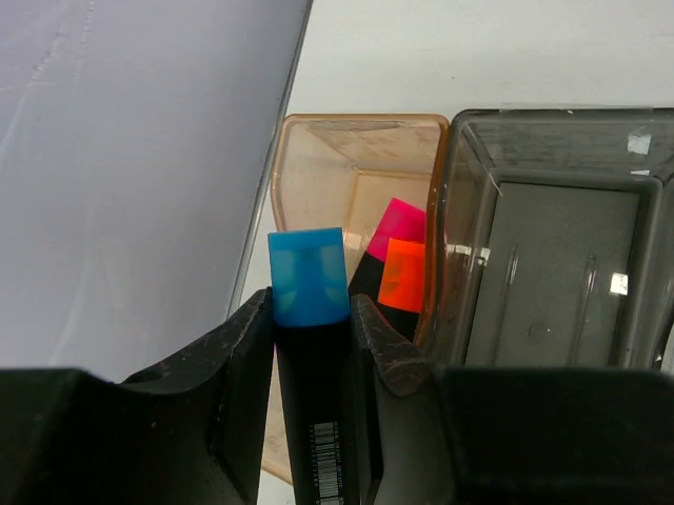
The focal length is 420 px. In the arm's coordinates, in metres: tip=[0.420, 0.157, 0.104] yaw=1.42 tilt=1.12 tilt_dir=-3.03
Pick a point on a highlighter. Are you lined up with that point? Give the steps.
Highlighter: pixel (310, 294)
Spot straight below the gripper: (314, 302)
Error right in the picture ≈ 0.008 m
Error up in the picture ≈ 0.002 m
Picture right, in the arm's axes = (cos(yaw), sin(yaw)) = (cos(1.42), sin(1.42)) = (0.150, 0.989)
Picture up, in the arm's axes = (-sin(yaw), cos(yaw)) = (-0.989, 0.150)
Move = error right × picture right + error up × picture up = 0.008 × (0.150, 0.989) + 0.002 × (-0.989, 0.150) = (-0.001, 0.008) m
Goal = tip + move = (0.420, 0.157) + (-0.001, 0.008) = (0.419, 0.165) m
Length of the move = √((-0.001)² + 0.008²) = 0.008 m
Lined up (within 0.02 m)? 0.008 < 0.02, so yes
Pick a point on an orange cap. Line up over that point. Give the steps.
Orange cap: pixel (401, 289)
Spot straight below the gripper: (314, 302)
Error right in the picture ≈ 0.011 m
Error up in the picture ≈ 0.010 m
Picture right, in the arm's axes = (cos(yaw), sin(yaw)) = (cos(1.42), sin(1.42)) = (0.150, 0.989)
Picture up, in the arm's axes = (-sin(yaw), cos(yaw)) = (-0.989, 0.150)
Move = error right × picture right + error up × picture up = 0.011 × (0.150, 0.989) + 0.010 × (-0.989, 0.150) = (-0.008, 0.012) m
Goal = tip + move = (0.420, 0.157) + (-0.008, 0.012) = (0.412, 0.169) m
Length of the move = √((-0.008)² + 0.012²) = 0.014 m
Already lined up (within 0.02 m)? 0.014 < 0.02, so yes
